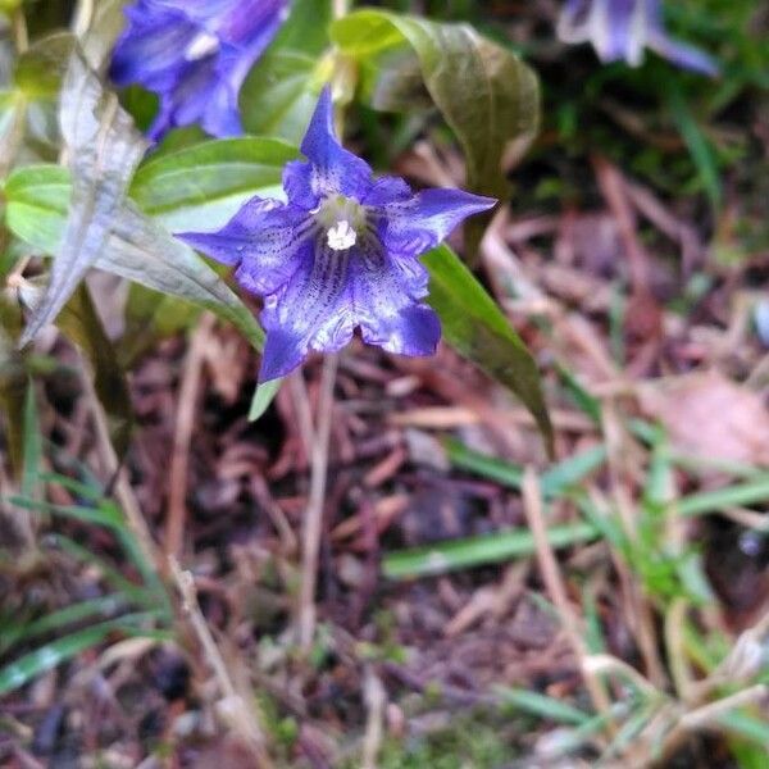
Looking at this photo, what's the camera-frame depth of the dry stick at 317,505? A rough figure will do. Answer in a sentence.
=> I'd estimate 30 cm.
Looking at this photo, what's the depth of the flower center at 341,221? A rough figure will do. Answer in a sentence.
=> I'd estimate 24 cm.
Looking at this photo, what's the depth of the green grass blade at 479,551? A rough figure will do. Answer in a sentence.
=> I'd estimate 30 cm.
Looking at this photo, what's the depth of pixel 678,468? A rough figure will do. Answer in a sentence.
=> I'd estimate 31 cm.
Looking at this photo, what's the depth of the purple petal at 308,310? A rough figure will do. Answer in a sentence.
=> I'd estimate 24 cm.
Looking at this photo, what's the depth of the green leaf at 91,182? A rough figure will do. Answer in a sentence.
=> I'd estimate 23 cm.
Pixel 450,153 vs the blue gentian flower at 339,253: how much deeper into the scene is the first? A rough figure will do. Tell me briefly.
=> 9 cm more distance.
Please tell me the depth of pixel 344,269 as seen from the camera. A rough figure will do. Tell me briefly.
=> Approximately 25 cm.
